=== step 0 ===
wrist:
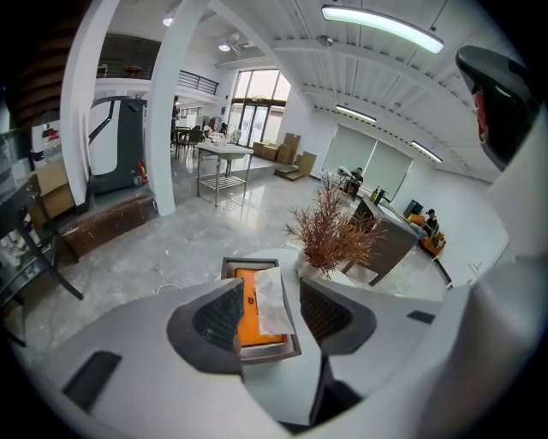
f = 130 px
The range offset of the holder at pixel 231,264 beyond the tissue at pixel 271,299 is 7.5 cm.
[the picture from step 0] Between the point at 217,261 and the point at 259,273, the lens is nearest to the point at 259,273.
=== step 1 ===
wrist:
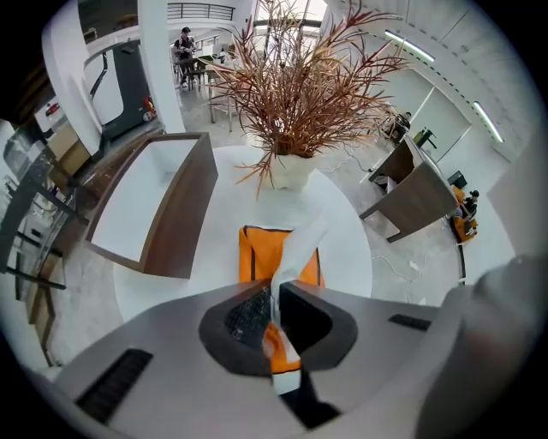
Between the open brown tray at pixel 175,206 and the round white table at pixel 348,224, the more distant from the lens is the round white table.
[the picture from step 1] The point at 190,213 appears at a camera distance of 15.4 cm.
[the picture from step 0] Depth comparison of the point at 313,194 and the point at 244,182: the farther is the point at 313,194.
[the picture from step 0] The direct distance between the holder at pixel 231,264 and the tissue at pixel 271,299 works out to 12.1 cm.
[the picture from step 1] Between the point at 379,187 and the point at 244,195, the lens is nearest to the point at 244,195.
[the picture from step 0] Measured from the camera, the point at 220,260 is 108.0 cm away.
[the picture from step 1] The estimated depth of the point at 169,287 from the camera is 14.7 cm.
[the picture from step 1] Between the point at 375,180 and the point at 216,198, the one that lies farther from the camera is the point at 375,180.
